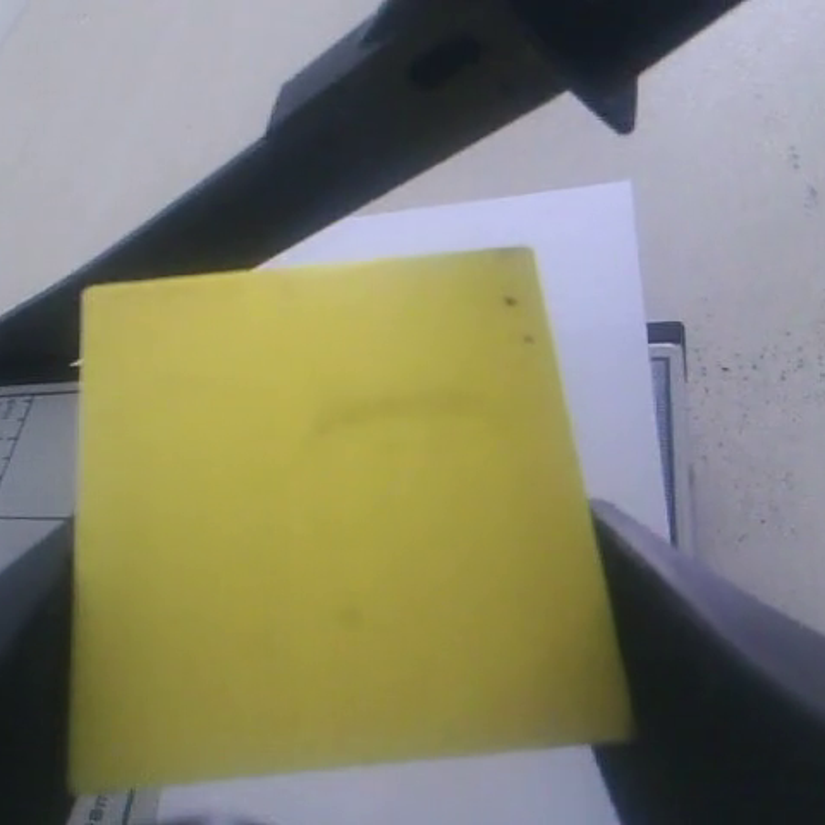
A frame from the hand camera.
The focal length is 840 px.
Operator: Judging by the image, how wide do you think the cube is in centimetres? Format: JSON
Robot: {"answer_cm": 6.2}
